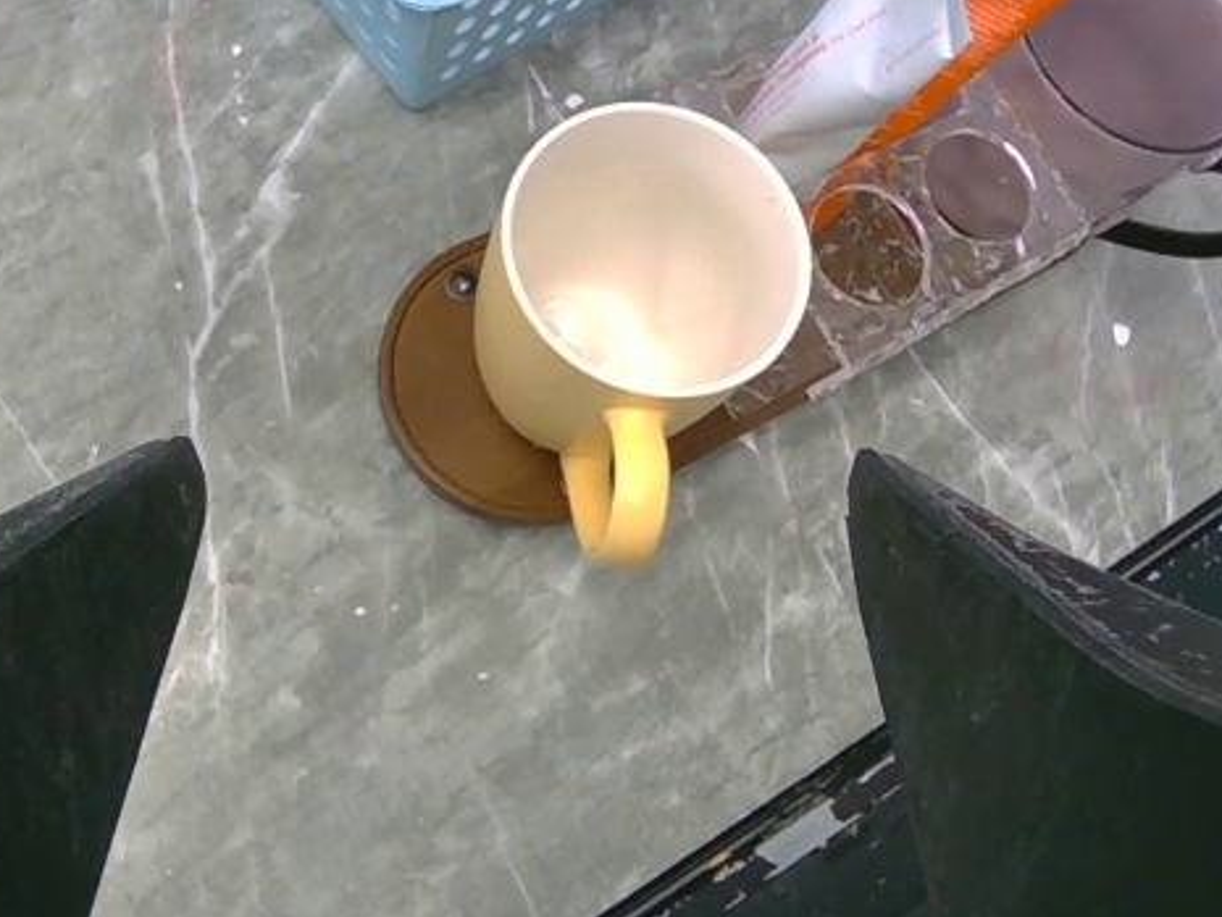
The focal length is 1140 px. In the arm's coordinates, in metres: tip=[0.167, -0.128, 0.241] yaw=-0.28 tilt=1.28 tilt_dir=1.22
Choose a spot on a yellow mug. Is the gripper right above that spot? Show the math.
Yellow mug: pixel (642, 282)
Going straight down, the gripper lands at: (374, 660)
Gap right in the image ≈ 0.071 m
Gap up in the image ≈ 0.113 m
Image right, in the arm's axes = (cos(yaw), sin(yaw)) = (cos(-0.28), sin(-0.28)) = (0.961, -0.276)
Image up, in the arm's axes = (-sin(yaw), cos(yaw)) = (0.276, 0.961)
Move = gap right · image right + gap up · image up = 0.071 · (0.961, -0.276) + 0.113 · (0.276, 0.961) = (0.099, 0.089) m
Goal = tip + move = (0.167, -0.128) + (0.099, 0.089) = (0.266, -0.039) m
Length of the move = √(0.099² + 0.089²) = 0.133 m
Lined up (within 0.02 m)? 0.133 ≥ 0.02, so no
